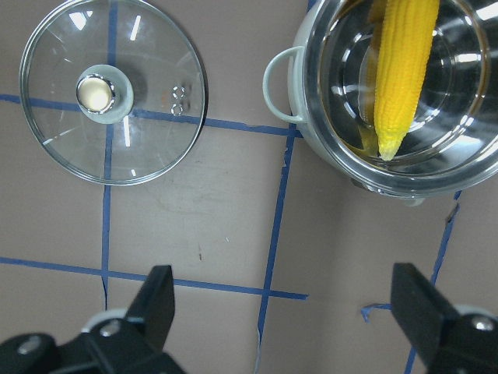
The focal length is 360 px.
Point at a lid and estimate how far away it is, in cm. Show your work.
Pixel: (148, 132)
Opposite edges: (19, 92), (206, 92)
Apparent span = 206 - 19 = 187 px
Real span ~ 23.3 cm
Distance = focal length * real span / apparent span = 360 * 23.3 / 187 = 44.9 cm
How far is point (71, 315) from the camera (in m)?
0.548
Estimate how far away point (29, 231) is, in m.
0.516
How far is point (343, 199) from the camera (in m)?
0.499
